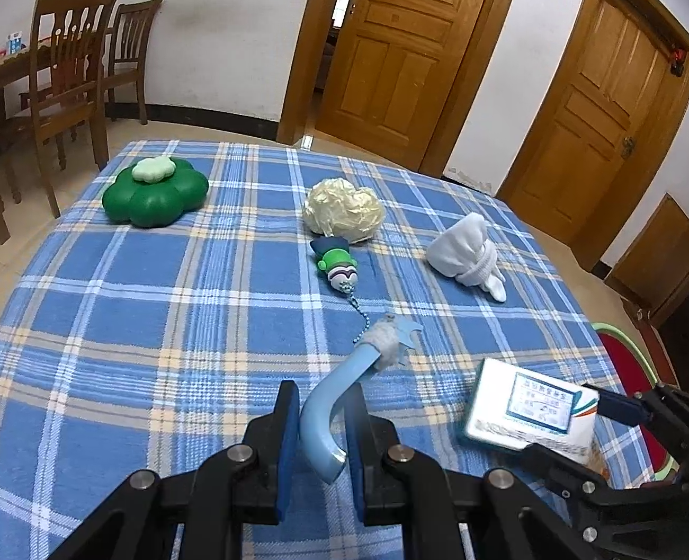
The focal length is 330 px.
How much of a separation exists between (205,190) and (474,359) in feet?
0.850

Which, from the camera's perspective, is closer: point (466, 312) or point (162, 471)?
point (162, 471)

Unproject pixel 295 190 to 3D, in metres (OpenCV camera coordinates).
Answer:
(-0.049, -0.092, 0.322)

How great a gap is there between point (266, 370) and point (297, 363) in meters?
0.019

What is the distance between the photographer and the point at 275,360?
0.587 ft

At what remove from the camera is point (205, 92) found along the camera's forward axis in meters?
1.652

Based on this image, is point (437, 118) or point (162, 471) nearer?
point (162, 471)

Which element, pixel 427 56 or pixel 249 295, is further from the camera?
pixel 427 56

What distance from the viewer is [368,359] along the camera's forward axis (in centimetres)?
11.9

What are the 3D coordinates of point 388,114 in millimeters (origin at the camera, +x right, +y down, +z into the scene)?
(287, -1054, 1871)

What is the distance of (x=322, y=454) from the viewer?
91 millimetres

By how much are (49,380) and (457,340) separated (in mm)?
274

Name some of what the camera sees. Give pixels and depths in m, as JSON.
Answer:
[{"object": "blue stick", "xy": [323, 423], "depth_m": 0.097}, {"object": "bench", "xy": [117, 328], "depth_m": 0.161}]

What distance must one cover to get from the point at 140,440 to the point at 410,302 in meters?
0.203

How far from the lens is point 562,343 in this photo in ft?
0.861

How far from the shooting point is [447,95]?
1.630 meters

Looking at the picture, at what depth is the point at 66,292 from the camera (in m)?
0.164

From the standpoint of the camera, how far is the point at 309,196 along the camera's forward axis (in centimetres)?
25.8
